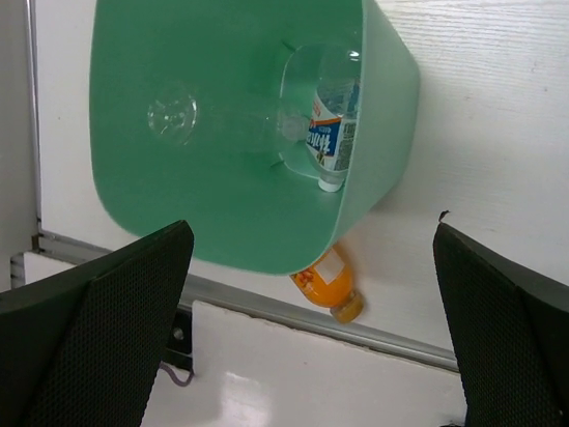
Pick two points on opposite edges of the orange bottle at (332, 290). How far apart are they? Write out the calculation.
Actual size ≈ 5.7 cm
Opposite edges: (314, 303), (353, 276)
Apparent size = √((353 - 314)² + (303 - 276)²) = 47 px
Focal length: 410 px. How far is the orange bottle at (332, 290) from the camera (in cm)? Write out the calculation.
Distance = focal length · actual size / apparent size = 410 · 5.7 / 47 = 49.7 cm
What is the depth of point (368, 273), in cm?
51.5
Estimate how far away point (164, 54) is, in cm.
34.1
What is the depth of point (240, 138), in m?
0.458
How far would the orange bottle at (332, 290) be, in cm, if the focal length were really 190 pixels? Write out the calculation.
Distance = focal length · actual size / apparent size = 190 · 5.7 / 47 = 23.0 cm
